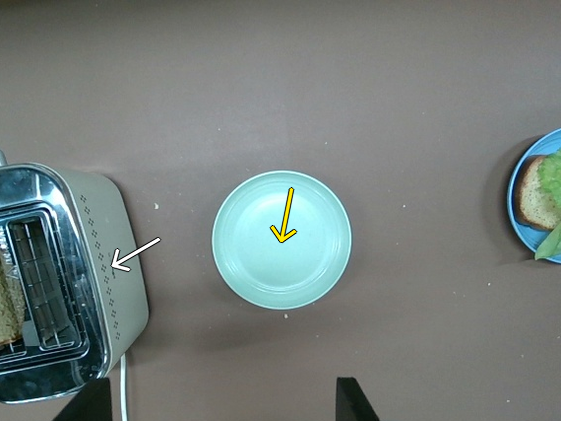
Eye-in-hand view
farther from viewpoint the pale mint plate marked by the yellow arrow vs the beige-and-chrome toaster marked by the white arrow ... the pale mint plate
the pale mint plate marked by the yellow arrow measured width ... 19.9 centimeters
